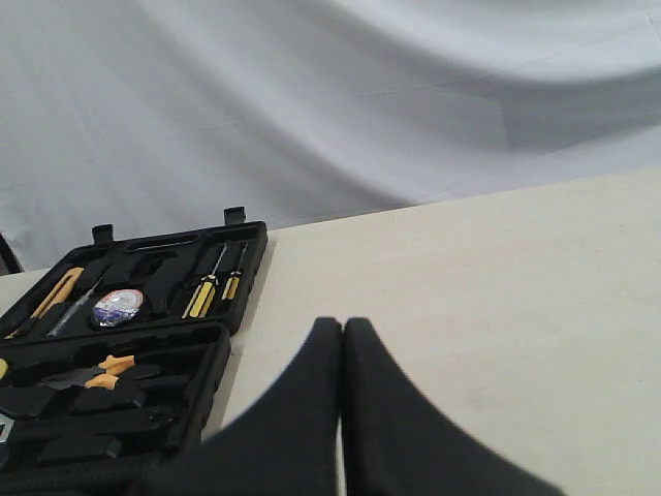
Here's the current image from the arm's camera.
1. Estimate the camera's range to pixel (515, 302).
[1] 47.5 centimetres
[2] 86.4 centimetres
1
2. What distance separates pixel (165, 117) from pixel (248, 460)?
[1] 98.0 centimetres
[2] 57.5 centimetres
1
3. Find out if pixel (248, 460) is farther than 9.5 centimetres from the camera
[1] Yes
[2] No
2
4. please estimate depth for pixel (165, 117)
[1] 50.4 centimetres
[2] 96.3 centimetres
2
5. Please report the distance between the lens and pixel (527, 344).
[1] 62.3 centimetres
[2] 42.2 centimetres
2
6. Give me the range from the camera to pixel (44, 178).
[1] 105.7 centimetres
[2] 161.0 centimetres
1
7. Distance from camera: which is greater, pixel (23, 216) or pixel (573, 20)?
[1] pixel (573, 20)
[2] pixel (23, 216)
2
